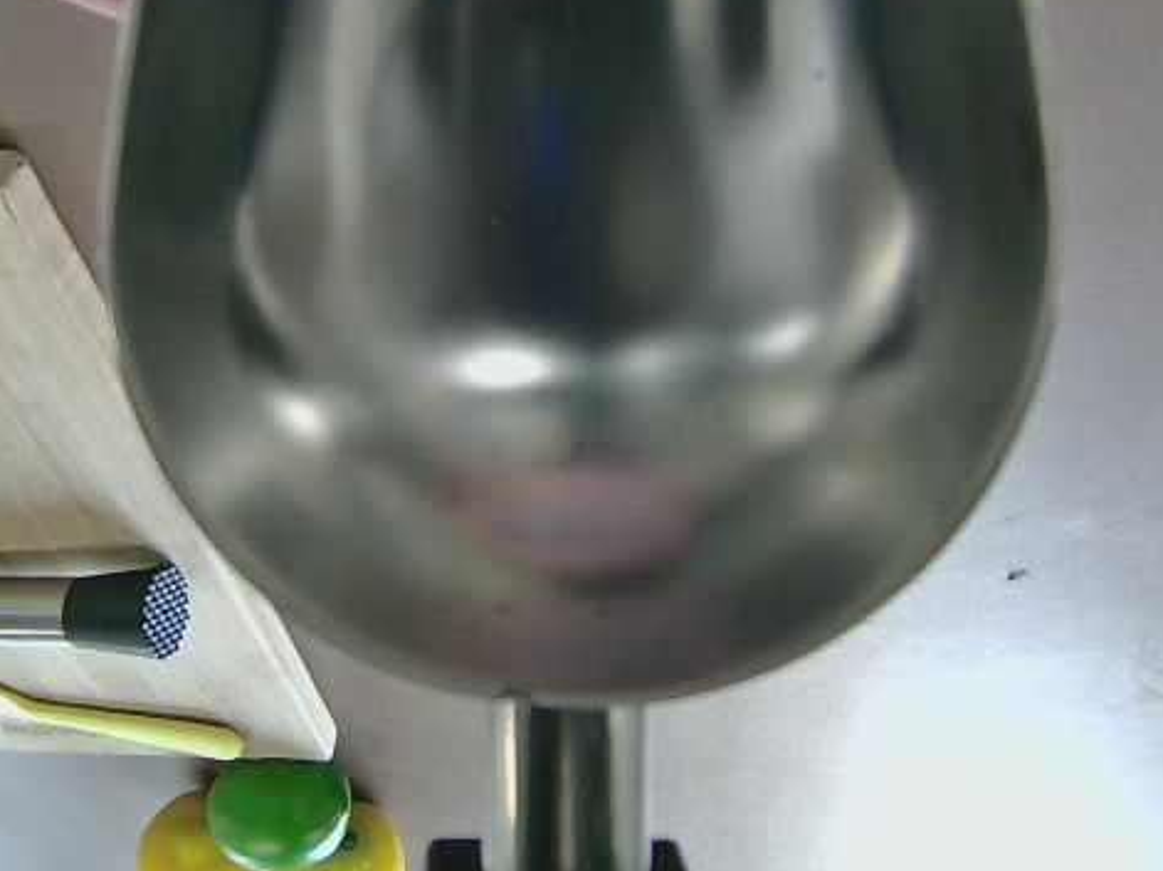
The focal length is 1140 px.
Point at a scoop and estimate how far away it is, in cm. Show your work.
Location: (581, 265)
Edges: (112, 223), (1048, 223)
Size in the image = 1048 - 112 = 936 px
Actual size ≈ 10.9 cm
Distance from the camera = focal length * actual size / size in the image = 1140 * 10.9 / 936 = 13.3 cm
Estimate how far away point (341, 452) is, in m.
0.130
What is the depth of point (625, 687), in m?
0.121
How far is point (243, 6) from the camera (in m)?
0.130
